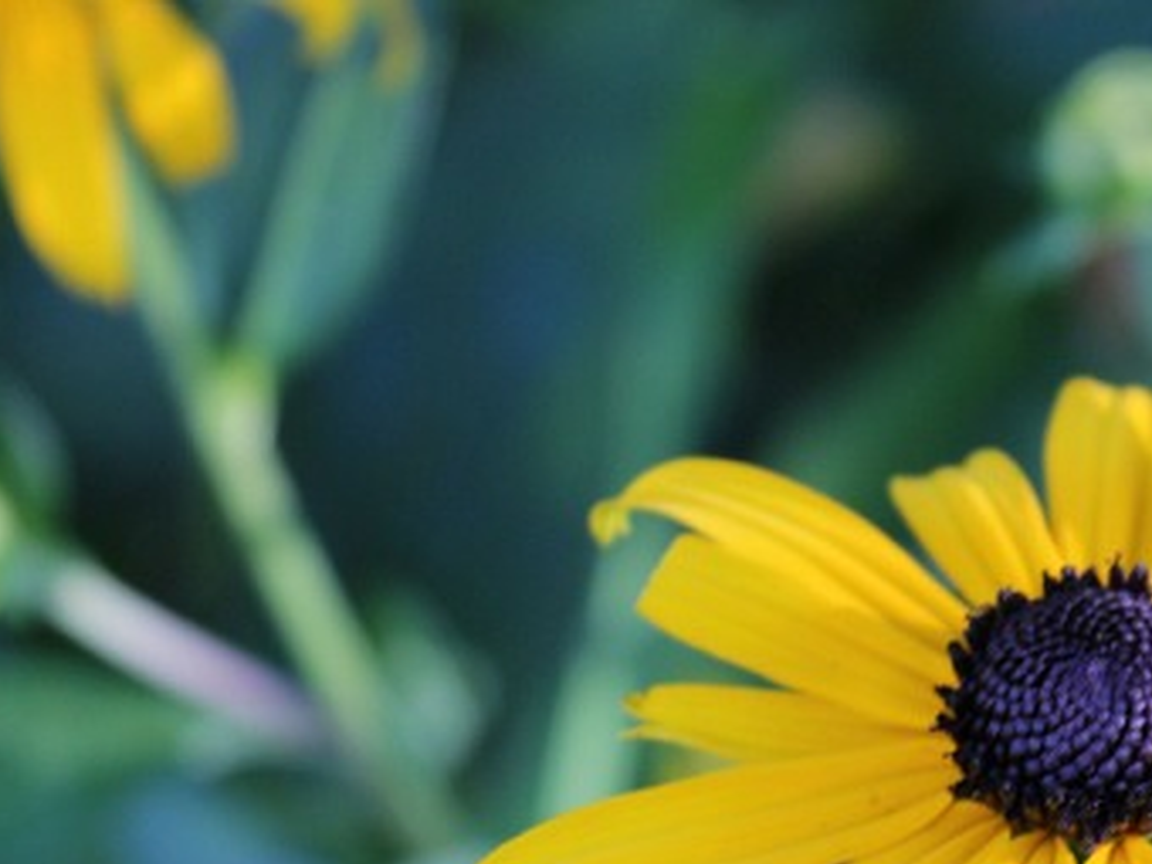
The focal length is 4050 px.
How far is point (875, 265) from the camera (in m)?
0.367
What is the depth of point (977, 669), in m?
0.209
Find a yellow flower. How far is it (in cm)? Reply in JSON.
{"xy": [1099, 818], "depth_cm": 20.5}
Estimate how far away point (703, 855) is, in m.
0.201
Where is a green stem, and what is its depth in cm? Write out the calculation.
Position in the image: (272, 520)
Opposite edges: (130, 181), (421, 838)
Apparent span = sqrt((421 - 130)^2 + (838 - 181)^2) = 719 px
Real span: about 5.2 cm
Distance from the camera = focal length * real span / apparent span = 4050 * 5.2 / 719 = 29.3 cm
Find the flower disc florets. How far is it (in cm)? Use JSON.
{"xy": [1096, 706], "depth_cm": 20.3}
